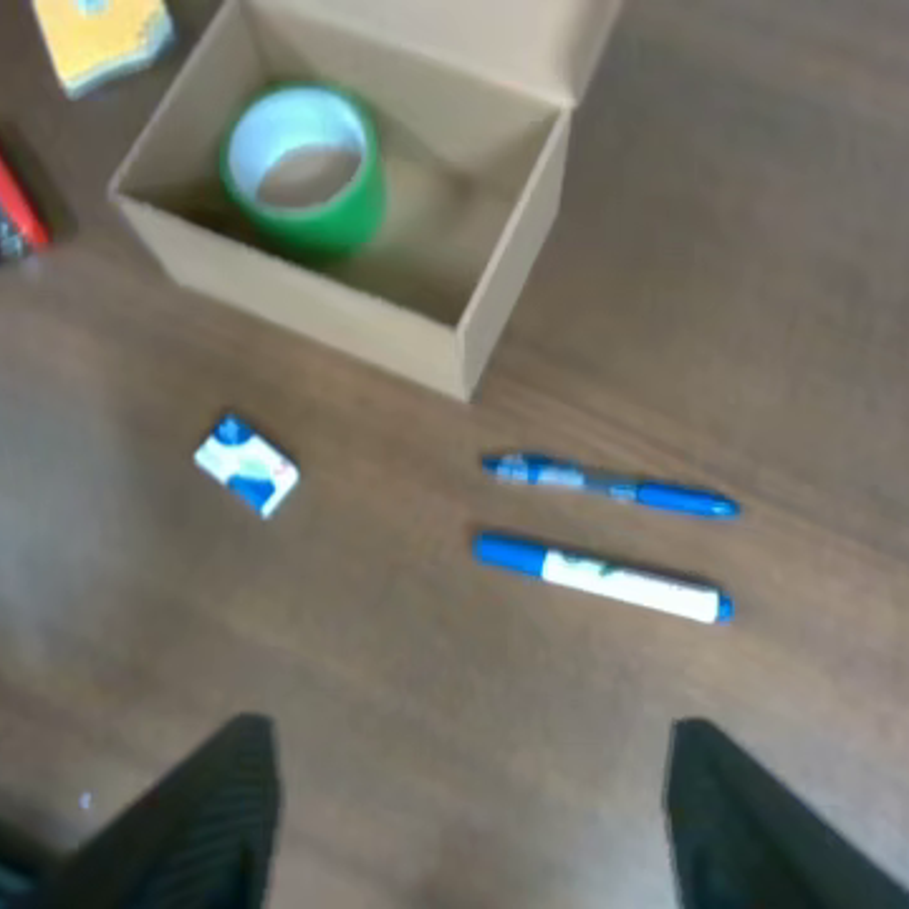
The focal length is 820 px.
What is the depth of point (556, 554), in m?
0.440
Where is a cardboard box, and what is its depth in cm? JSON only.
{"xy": [468, 71], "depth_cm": 41.3}
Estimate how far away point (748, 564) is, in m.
0.447
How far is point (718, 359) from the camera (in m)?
0.478
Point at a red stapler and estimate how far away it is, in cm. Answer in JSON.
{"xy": [8, 231], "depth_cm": 49.3}
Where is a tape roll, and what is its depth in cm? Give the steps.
Pixel: (299, 160)
Edges: (289, 87), (314, 255)
Size in the image = sqrt((314 - 289)^2 + (255 - 87)^2) = 170 px
True size ≈ 9.6 cm
Depth = focal length * true size / size in the image = 820 * 9.6 / 170 = 46.3 cm
